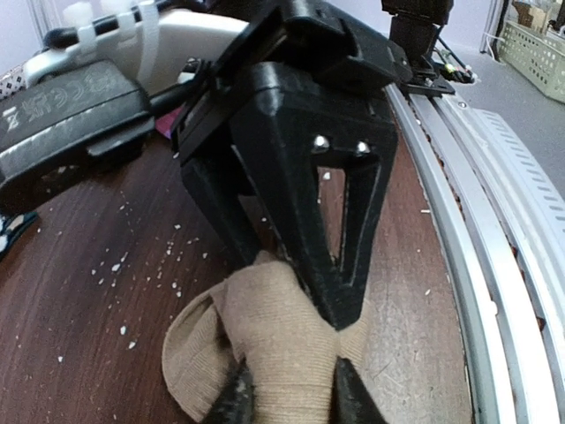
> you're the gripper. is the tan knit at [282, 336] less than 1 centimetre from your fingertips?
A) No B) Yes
A) No
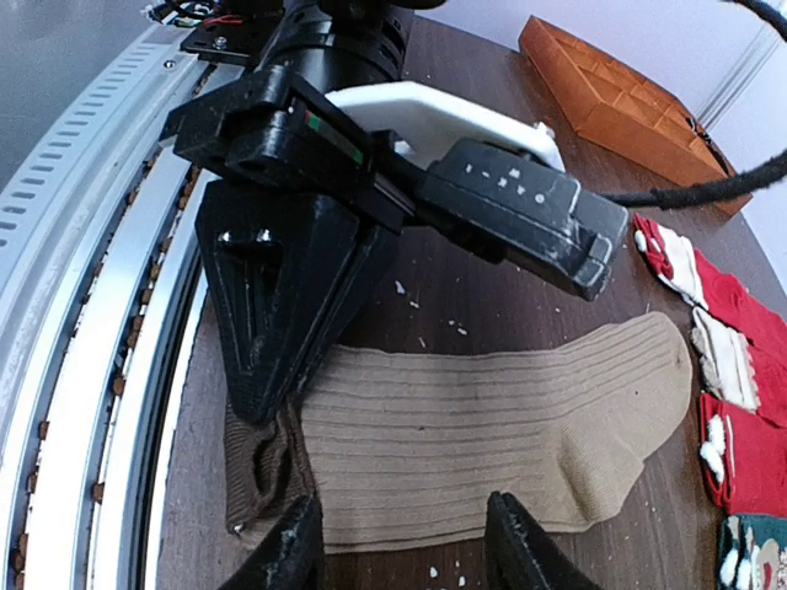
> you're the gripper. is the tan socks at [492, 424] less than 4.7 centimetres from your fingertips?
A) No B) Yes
A) No
